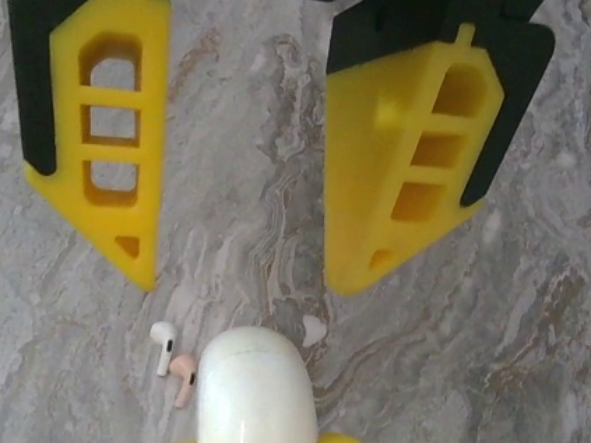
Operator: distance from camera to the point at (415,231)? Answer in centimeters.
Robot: Roughly 12.8 centimeters from the viewpoint.
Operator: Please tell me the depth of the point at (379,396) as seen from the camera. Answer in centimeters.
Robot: It's about 37.3 centimeters away.
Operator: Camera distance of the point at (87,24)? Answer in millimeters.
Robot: The depth is 89 millimeters.
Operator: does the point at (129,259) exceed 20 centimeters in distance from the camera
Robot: No
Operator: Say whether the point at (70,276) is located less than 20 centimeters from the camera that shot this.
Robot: No
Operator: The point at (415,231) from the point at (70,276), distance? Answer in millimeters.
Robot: They're about 257 millimeters apart.
